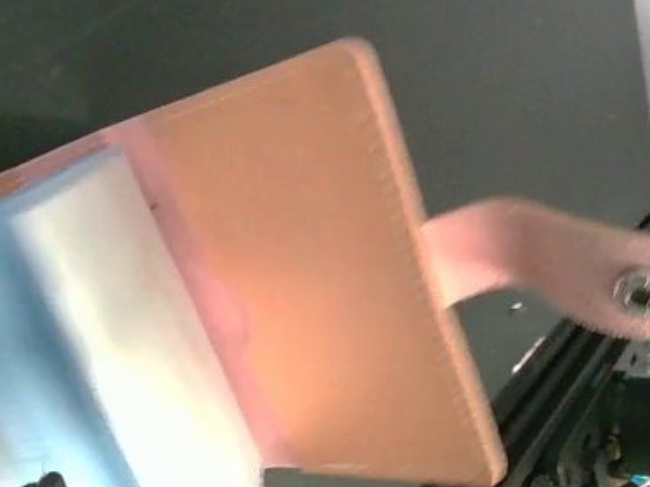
Input: Pick the nearer of the point at [361, 144] and the point at [640, 446]. Answer in a sentence.
Output: Comparing the point at [361, 144] with the point at [640, 446], the nearer to the camera is the point at [361, 144].
Input: What's the depth of the point at [257, 262] in this frame? (Unit: inches) Answer in a sentence.
Output: The point at [257, 262] has a depth from the camera of 6.0 inches.
Input: Looking at this photo, what's the depth of the point at [493, 111]? (Unit: inches) Answer in a sentence.
Output: Along the camera's viewing axis, the point at [493, 111] is 13.9 inches out.
Input: How far from the camera would you say the point at [645, 288] is? (Unit: inches) Answer in a sentence.
Output: Measured from the camera, the point at [645, 288] is 4.7 inches away.
Input: is the point at [262, 250] nearer to camera compared to the point at [489, 363]
Reply YES or NO.
Output: YES
Input: Compute the norm of the vector from the point at [640, 446] to the point at [489, 363]. (Unit: inches) Answer in a sentence.
Output: As the crow flies, the point at [640, 446] to the point at [489, 363] is 6.0 inches.
